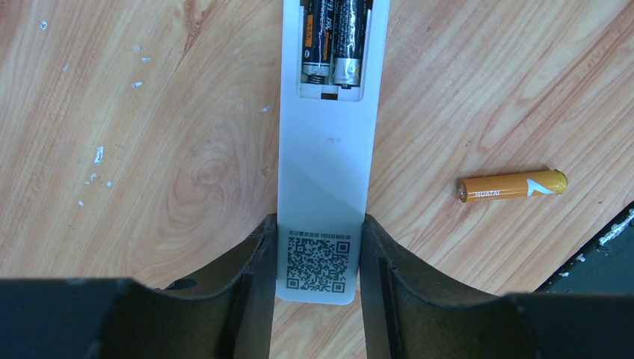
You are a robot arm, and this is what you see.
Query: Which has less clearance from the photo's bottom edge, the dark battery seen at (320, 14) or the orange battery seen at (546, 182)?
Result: The orange battery
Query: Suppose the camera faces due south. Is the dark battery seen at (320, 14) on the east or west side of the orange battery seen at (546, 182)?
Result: East
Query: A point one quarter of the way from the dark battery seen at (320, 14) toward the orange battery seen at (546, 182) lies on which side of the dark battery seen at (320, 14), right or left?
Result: Right
